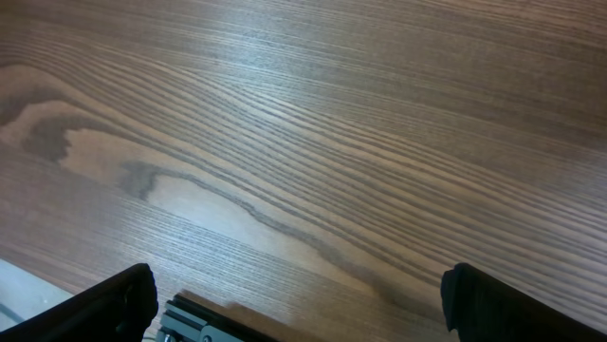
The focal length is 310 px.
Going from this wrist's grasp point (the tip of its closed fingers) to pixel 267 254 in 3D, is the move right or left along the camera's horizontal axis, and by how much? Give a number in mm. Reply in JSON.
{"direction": "left", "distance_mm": 35}

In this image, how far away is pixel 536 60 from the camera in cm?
25.8

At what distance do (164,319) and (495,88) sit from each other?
38.7 centimetres

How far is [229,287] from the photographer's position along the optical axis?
32.0 centimetres

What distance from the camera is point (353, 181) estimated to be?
29.1cm

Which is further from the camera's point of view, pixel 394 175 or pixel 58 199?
pixel 58 199

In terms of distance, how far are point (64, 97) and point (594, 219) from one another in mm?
540

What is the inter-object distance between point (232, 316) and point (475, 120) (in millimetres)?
304

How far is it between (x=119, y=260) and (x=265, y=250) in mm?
173

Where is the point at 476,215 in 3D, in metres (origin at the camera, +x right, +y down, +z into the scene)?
(0.153, 0.039, 0.271)

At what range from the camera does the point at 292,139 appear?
0.301m

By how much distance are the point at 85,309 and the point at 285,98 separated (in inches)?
10.09

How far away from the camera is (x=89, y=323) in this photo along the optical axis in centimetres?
6.8

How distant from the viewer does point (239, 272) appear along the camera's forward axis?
12.49 inches

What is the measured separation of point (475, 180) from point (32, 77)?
1.617 ft

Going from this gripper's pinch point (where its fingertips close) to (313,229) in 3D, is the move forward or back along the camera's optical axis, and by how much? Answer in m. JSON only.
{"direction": "forward", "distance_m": 0.205}

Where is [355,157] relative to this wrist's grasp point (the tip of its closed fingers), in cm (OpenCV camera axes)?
(4.9, -4.7, 19.5)

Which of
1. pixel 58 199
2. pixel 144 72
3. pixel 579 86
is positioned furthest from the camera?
pixel 58 199

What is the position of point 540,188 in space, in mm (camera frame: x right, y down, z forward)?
(202, 15, 260)

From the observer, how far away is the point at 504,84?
0.863ft

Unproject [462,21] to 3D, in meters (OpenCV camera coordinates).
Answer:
(0.139, -0.132, 0.268)

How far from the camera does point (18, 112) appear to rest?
364 millimetres

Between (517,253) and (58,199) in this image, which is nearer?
(517,253)

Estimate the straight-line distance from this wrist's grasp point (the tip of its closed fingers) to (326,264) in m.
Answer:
0.213

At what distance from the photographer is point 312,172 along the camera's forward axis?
298 millimetres

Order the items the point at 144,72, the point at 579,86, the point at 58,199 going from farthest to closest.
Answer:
1. the point at 58,199
2. the point at 144,72
3. the point at 579,86

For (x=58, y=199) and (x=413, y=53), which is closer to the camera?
(x=413, y=53)
